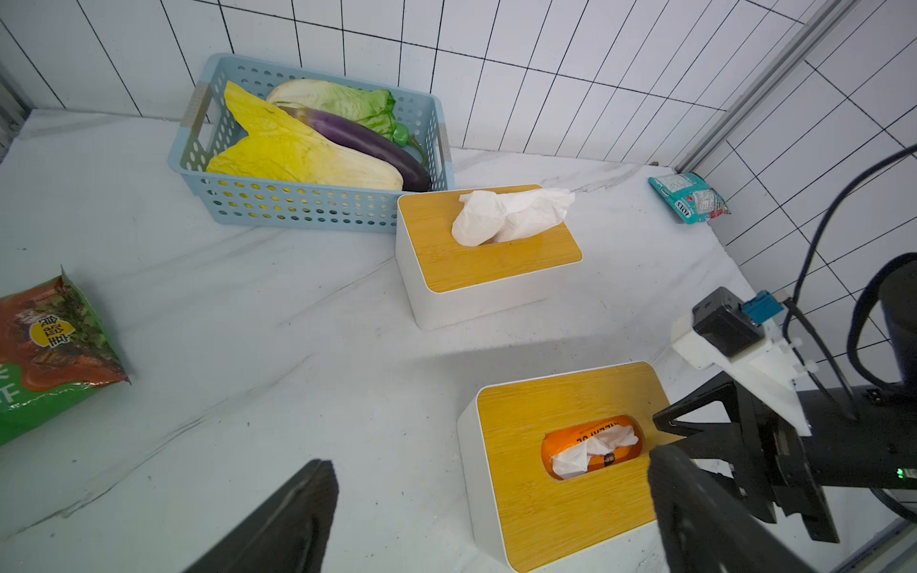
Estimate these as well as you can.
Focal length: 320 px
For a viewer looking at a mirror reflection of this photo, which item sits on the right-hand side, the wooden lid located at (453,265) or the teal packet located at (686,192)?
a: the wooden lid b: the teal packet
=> a
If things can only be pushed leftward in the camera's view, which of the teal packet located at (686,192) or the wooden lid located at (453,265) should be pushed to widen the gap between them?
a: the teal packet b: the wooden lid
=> b
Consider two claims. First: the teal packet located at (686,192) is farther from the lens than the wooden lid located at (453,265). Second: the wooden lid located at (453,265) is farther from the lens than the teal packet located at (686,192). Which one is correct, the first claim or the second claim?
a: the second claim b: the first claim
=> b
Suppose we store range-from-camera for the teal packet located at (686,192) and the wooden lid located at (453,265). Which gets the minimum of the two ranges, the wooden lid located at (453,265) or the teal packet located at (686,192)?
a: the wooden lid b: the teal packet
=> a
